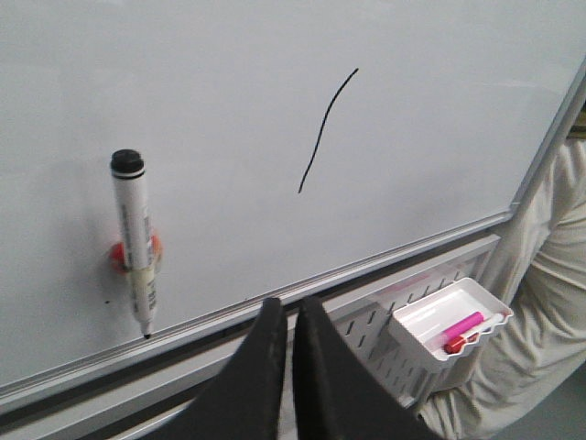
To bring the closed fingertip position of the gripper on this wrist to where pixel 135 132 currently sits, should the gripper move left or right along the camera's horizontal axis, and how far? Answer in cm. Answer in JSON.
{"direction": "left", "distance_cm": 8.1}

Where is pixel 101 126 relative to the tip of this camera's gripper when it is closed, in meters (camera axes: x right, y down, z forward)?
(-0.093, -0.069, 0.105)

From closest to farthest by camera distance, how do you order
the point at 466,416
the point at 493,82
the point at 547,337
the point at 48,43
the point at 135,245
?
the point at 48,43, the point at 135,245, the point at 493,82, the point at 547,337, the point at 466,416

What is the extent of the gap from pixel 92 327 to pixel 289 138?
0.173m

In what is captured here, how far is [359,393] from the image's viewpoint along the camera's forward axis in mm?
73

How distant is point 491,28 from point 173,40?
0.958 ft

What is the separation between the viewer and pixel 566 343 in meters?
0.914

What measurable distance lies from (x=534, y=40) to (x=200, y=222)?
14.90 inches

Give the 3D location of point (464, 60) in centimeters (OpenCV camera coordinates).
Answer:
(14.6, -12.1, 38.9)

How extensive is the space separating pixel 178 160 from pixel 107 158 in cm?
3.9

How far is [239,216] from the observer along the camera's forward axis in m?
0.313

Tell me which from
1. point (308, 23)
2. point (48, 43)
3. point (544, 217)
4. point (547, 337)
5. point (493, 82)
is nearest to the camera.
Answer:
point (48, 43)

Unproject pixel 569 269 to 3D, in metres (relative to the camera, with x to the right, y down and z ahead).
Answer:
(0.533, 0.130, 0.880)

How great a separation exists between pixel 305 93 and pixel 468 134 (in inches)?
9.53

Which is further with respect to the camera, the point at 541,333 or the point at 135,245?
the point at 541,333

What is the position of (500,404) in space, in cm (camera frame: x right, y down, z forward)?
(44.4, 43.6, 97.9)

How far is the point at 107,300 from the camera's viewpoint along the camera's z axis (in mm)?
278

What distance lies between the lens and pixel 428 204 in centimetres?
49.2

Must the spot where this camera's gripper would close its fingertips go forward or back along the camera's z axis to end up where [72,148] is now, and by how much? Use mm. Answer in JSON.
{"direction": "forward", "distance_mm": 101}

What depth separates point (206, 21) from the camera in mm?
227

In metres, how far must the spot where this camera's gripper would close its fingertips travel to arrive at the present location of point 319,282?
0.310

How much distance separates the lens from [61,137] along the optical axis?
0.212 meters

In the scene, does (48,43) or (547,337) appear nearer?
(48,43)

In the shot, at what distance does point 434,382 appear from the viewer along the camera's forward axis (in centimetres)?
87.1

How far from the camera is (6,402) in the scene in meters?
0.264

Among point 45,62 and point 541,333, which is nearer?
point 45,62
